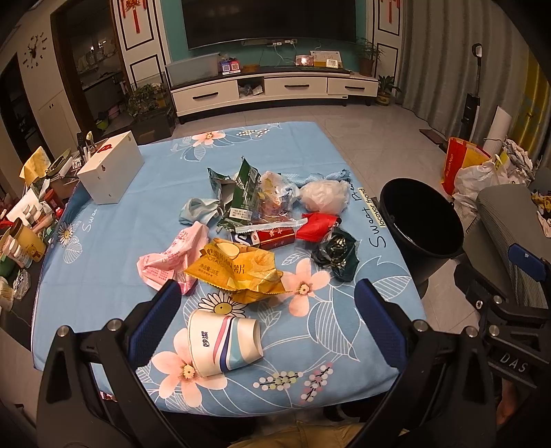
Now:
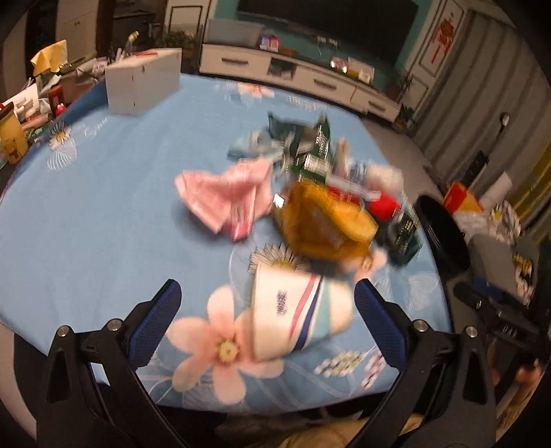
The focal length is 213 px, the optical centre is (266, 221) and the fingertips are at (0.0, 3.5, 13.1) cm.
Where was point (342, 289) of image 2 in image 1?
[247, 325]
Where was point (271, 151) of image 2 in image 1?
[207, 209]
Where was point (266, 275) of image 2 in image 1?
[194, 321]
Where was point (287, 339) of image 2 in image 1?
[212, 364]
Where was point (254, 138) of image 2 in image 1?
[187, 206]
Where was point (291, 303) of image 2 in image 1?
[211, 339]
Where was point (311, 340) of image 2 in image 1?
[231, 365]
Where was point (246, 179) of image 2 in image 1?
[178, 251]
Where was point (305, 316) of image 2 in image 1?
[222, 347]
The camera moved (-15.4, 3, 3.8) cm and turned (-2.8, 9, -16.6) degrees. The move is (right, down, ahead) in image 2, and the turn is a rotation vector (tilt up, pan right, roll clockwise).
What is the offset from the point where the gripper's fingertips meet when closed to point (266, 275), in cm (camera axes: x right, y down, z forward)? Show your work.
Match in image 1: (194, 321)
Lens distortion: too large to triangulate
Estimated depth ≈ 18.0 cm
Right of the camera = (x − centre x) × depth ÷ focal length = (266 − 266) × 18.0 ÷ 213 = 0.0 cm
Down from the camera = (y − centre y) × depth ÷ focal length = (275 − 221) × 18.0 ÷ 213 = 4.6 cm
Offset = (right, down, depth) − fingertips = (0.0, 4.6, 18.0) − (0.0, 3.5, 13.1) = (0.0, 1.1, 4.9) cm
Between the fingers? no
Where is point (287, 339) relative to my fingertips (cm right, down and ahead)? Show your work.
Match in image 1: (212, 364)
Lens distortion: too large to triangulate
Estimated depth ≈ 15.6 cm
Right of the camera ≈ 1.7 cm
Down from the camera ≈ 9.8 cm
Offset = (right, down, depth) − fingertips = (1.7, 9.8, 15.6) − (0.0, 3.5, 13.1) = (1.7, 6.3, 2.5) cm
Between the fingers? no
